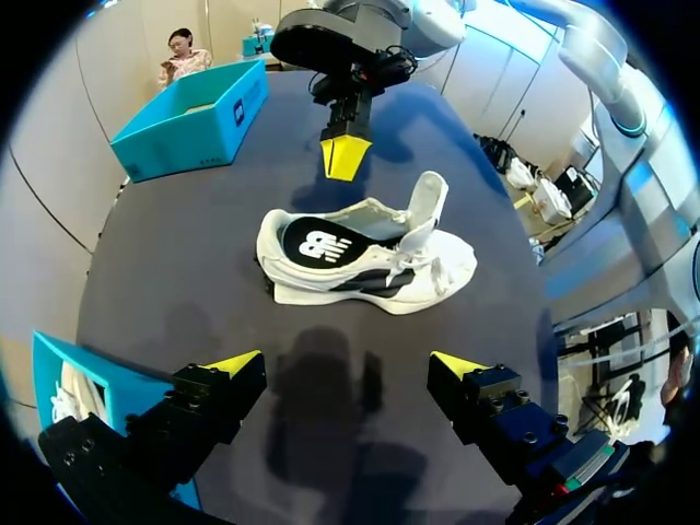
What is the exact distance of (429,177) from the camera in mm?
193

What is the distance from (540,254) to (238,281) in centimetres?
128.6

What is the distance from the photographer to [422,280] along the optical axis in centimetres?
26.7

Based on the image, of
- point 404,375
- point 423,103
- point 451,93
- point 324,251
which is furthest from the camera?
point 451,93

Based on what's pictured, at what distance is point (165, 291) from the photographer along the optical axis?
27.3 centimetres

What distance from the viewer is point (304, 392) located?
0.248 meters

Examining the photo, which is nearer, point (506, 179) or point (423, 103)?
point (423, 103)

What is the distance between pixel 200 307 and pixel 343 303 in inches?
7.97

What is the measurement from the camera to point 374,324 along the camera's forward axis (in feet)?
0.965

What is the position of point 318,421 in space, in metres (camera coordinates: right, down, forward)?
(-0.035, 0.185, 0.233)

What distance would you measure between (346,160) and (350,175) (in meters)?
0.015

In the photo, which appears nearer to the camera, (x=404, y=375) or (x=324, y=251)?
(x=324, y=251)

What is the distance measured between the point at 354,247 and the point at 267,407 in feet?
0.725

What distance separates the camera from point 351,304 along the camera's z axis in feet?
0.992

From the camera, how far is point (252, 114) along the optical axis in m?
0.449

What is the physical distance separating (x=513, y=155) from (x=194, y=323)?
8.982 feet

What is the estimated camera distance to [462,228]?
38.3 centimetres

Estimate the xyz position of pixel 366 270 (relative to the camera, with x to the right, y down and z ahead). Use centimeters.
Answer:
(1.9, 0.3, 23.2)

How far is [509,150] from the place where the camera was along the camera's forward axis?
5.694 feet

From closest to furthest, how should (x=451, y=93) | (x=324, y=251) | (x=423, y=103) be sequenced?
(x=324, y=251) → (x=423, y=103) → (x=451, y=93)

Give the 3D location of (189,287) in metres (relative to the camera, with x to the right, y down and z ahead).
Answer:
(-0.233, 0.028, 0.283)

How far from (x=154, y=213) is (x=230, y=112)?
24.8 cm

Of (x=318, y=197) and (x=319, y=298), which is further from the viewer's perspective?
(x=318, y=197)
